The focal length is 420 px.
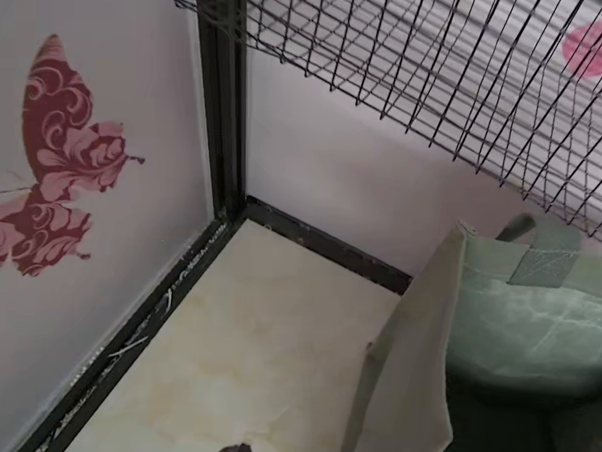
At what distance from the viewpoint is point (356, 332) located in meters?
0.485

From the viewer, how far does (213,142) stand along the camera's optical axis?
495 millimetres

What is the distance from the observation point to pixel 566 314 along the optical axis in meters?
0.247

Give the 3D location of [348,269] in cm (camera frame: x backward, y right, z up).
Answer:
(-53.7, 6.4, -5.2)

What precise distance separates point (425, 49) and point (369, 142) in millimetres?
121

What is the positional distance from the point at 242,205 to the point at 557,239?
426 mm

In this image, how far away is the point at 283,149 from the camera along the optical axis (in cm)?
51.1

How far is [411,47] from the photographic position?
13.58 inches

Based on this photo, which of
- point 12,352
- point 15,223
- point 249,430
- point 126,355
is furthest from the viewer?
point 126,355

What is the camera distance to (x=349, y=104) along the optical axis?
16.72 inches

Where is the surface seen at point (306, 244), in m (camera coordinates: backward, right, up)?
(-0.552, 0.013, -0.023)

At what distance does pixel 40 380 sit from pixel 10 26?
288mm

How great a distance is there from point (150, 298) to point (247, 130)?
0.202 meters

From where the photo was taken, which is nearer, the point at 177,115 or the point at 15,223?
the point at 15,223

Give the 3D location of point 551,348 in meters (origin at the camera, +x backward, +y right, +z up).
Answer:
(-0.282, 0.193, -0.090)

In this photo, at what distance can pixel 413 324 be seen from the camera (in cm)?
27.9

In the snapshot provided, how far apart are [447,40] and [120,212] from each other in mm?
320

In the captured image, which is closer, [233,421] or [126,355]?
[233,421]

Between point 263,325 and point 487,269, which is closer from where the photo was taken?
point 487,269

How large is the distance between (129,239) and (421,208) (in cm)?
29.8

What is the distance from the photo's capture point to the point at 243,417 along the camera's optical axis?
1.409 feet

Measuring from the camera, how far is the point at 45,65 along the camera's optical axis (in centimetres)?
30.7

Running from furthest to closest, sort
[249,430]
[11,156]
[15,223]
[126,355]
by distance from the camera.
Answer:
[126,355] > [249,430] > [15,223] > [11,156]
